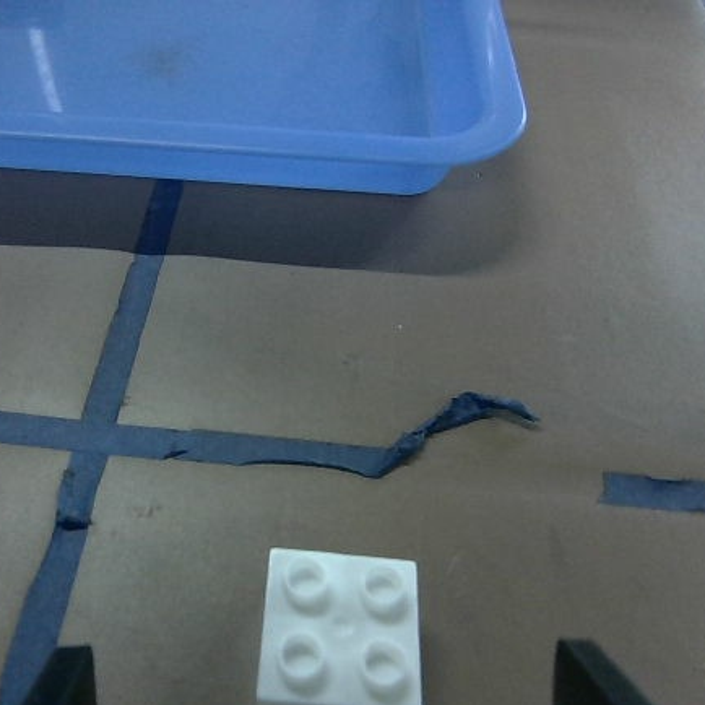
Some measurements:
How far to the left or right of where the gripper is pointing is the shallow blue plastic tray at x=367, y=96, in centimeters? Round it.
Right by 3cm.
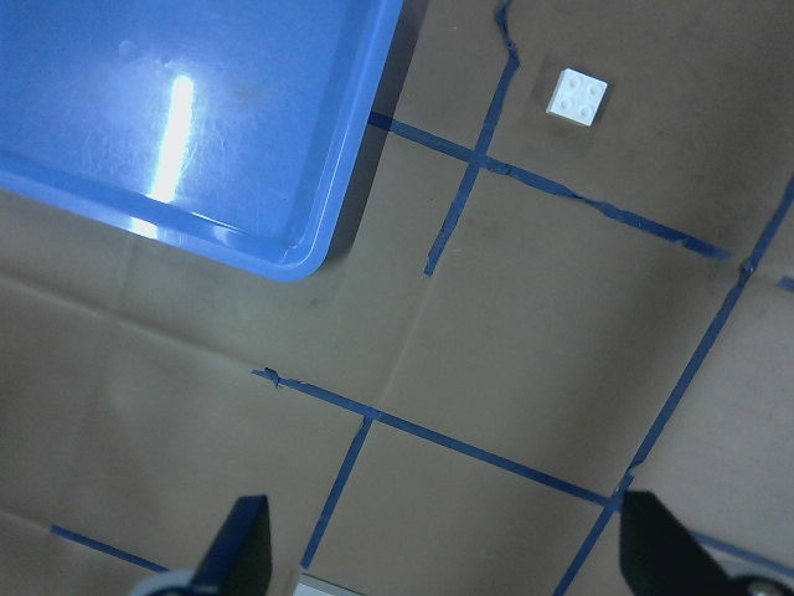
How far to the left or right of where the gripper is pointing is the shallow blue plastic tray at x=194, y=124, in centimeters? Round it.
Left by 18cm.
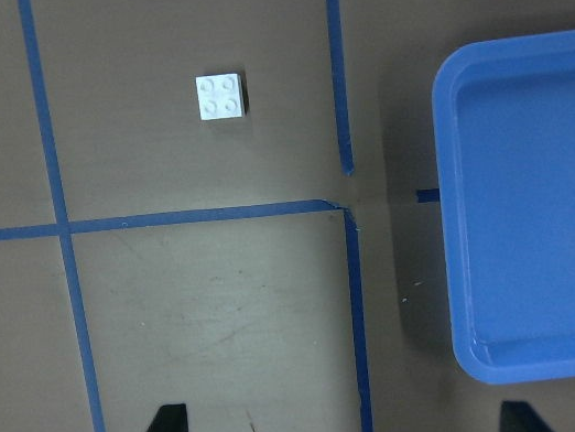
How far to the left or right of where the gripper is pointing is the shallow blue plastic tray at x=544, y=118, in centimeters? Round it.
Right by 17cm.
